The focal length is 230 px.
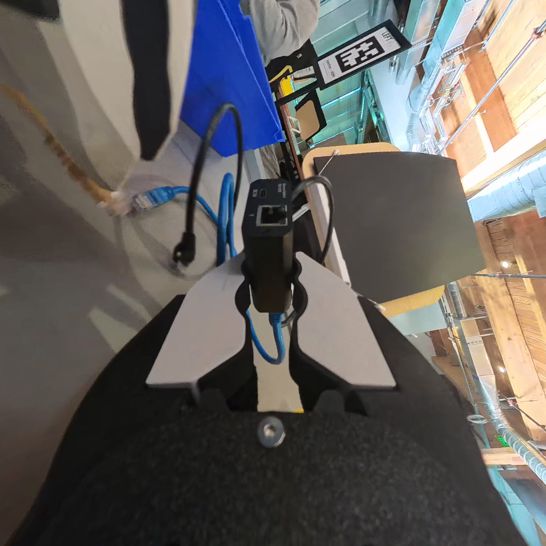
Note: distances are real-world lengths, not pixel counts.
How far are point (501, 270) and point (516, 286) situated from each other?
0.342m

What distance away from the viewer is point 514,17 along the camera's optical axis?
8.908ft

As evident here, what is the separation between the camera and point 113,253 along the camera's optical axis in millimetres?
149

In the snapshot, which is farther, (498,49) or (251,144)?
(498,49)

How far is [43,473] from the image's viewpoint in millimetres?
93

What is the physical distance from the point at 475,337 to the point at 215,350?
241.21 inches

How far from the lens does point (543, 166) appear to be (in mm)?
1963

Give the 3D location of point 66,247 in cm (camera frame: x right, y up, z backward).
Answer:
(-11.2, 1.4, -12.3)

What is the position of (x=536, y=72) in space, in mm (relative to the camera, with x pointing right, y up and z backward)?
(3049, 2325, -2651)

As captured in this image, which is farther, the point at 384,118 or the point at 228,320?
the point at 384,118

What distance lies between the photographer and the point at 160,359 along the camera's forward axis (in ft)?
0.224

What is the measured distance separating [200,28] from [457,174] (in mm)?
656

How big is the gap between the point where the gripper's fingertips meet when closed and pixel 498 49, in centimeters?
509.2

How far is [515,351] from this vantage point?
413.2cm

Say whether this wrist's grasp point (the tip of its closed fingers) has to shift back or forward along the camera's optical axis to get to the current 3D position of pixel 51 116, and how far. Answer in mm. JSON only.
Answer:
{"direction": "back", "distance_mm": 81}

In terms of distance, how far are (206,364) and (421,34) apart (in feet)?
18.868

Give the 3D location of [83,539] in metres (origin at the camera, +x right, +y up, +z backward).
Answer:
(-0.030, -0.042, -0.036)

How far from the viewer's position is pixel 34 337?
10.2cm

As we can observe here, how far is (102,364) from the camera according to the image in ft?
0.409

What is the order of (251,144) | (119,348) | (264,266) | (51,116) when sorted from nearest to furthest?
(51,116) < (264,266) < (119,348) < (251,144)

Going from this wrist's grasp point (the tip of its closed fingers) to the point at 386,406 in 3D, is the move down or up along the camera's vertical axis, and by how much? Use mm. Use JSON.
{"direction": "down", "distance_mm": 43}

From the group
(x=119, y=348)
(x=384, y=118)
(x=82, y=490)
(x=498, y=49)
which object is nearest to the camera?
(x=82, y=490)

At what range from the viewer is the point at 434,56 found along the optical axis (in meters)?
3.359

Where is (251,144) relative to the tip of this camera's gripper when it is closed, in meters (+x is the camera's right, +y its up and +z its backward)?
(-0.032, 0.188, -0.209)

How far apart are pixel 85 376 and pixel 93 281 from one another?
0.168ft

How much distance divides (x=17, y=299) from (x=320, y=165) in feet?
1.416

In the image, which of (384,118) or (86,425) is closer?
(86,425)
